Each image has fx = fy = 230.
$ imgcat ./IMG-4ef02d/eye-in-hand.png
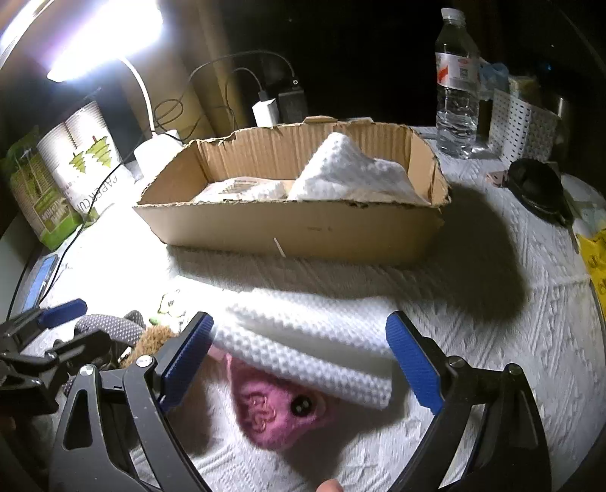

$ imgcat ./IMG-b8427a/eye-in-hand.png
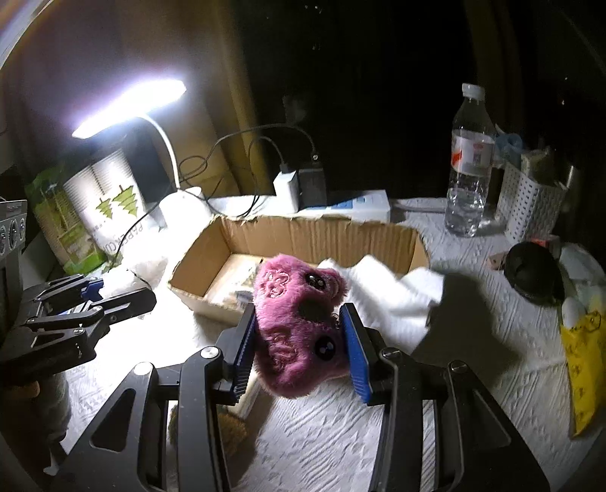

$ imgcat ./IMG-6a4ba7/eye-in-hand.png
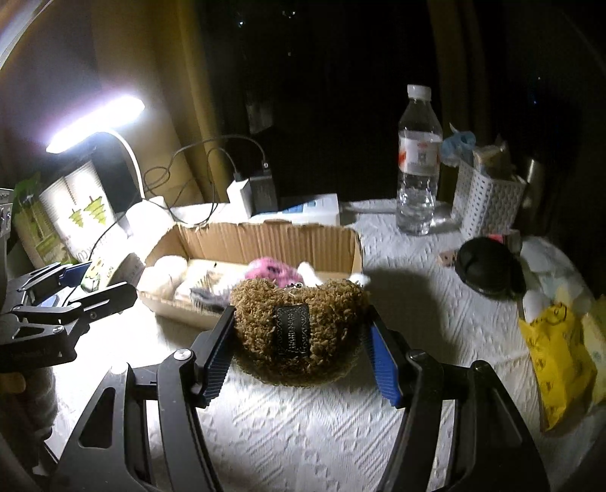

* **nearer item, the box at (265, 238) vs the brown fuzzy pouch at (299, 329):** brown fuzzy pouch
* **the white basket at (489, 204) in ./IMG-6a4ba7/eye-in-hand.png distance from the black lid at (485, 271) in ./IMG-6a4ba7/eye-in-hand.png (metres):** 0.113
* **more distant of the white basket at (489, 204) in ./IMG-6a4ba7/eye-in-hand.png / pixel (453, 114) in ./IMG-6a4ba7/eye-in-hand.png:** pixel (453, 114) in ./IMG-6a4ba7/eye-in-hand.png
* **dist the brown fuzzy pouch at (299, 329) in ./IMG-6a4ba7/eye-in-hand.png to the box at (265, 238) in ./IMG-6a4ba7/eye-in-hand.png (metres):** 0.203
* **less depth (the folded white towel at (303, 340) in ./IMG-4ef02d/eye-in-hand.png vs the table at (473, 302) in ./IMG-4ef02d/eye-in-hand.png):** folded white towel
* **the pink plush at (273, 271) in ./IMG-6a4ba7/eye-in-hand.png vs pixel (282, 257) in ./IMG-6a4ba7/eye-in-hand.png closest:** pink plush at (273, 271) in ./IMG-6a4ba7/eye-in-hand.png
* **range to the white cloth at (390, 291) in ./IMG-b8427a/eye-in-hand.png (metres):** 0.168
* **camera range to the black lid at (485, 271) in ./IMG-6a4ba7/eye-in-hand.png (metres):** 0.215
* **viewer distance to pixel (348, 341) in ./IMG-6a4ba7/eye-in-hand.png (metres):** 0.098
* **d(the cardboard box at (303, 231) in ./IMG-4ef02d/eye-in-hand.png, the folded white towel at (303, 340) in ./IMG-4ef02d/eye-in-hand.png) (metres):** 0.072
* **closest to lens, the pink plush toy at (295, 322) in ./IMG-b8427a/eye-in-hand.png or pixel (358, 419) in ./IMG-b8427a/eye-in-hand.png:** pink plush toy at (295, 322) in ./IMG-b8427a/eye-in-hand.png
